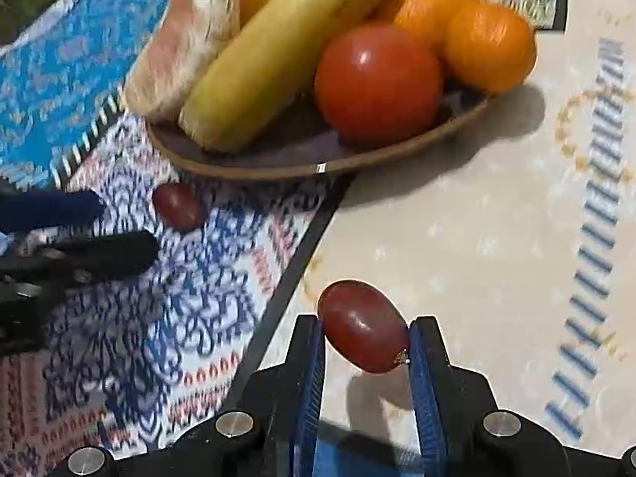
Q1. The red fruit @ (376, 79) — how wide is it in reality? Give it in cm. Round it. Return JSON.
A1. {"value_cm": 5}

Q2. What's farther from the viewpoint: the plate or the orange @ (490, 48)? Return JSON.
A2. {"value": "plate"}

Q3. how far away is the yellow-green long fruit @ (267, 65) from the orange @ (490, 48)
Give it in cm. Round it. Return JSON.
A3. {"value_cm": 9}

